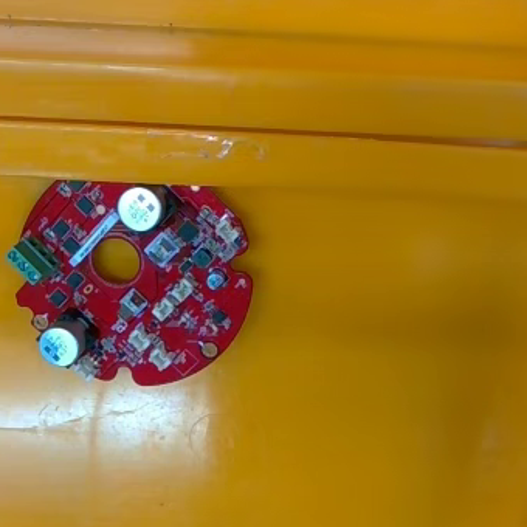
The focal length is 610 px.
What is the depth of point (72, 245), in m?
0.228
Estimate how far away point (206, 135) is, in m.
0.158
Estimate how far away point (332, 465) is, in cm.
28.4
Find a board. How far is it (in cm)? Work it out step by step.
Location: (135, 281)
Endpoints: (24, 279), (251, 290)
Size in the image = √((251 − 24)² + (290 − 279)²) = 227 px
True size ≈ 8.5 cm
Distance from the camera = focal length × true size / size in the image = 610 × 8.5 / 227 = 22.8 cm
